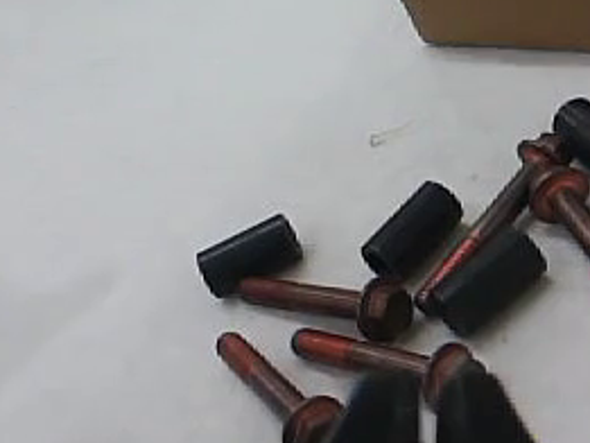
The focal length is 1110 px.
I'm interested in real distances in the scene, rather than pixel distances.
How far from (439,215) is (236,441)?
3.89 inches

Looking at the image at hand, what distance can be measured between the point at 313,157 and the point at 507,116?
87 mm

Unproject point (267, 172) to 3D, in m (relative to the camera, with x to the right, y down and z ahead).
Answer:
(-0.011, -0.021, 0.472)

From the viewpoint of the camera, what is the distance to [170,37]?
0.632 metres

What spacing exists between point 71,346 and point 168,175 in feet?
0.331

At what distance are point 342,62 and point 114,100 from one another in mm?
145

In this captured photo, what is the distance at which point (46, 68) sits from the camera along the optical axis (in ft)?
2.224

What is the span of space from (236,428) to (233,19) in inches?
12.00

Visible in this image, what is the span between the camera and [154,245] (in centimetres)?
47.0

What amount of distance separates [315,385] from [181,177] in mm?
170

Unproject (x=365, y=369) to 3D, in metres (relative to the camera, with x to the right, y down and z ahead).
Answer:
(0.022, 0.046, 0.347)

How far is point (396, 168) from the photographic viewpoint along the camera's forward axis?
43.0cm

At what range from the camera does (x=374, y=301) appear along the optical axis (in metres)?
0.349

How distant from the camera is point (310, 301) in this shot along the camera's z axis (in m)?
0.375

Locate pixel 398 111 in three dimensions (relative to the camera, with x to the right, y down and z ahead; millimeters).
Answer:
(43, -46, 460)

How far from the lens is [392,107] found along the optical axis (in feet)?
1.527

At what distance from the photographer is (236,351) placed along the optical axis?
0.376m

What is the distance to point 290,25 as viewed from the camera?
571 mm
